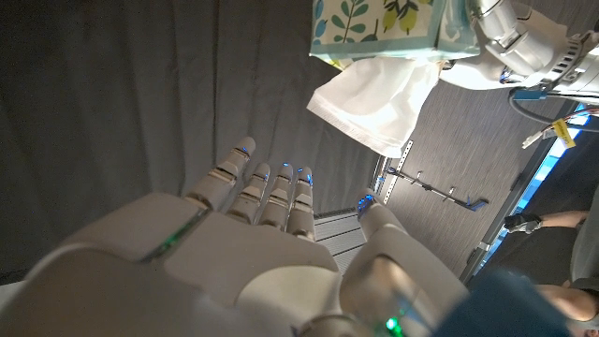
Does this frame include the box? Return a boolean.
True
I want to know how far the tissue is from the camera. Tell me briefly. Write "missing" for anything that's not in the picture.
Estimated at 154 mm.
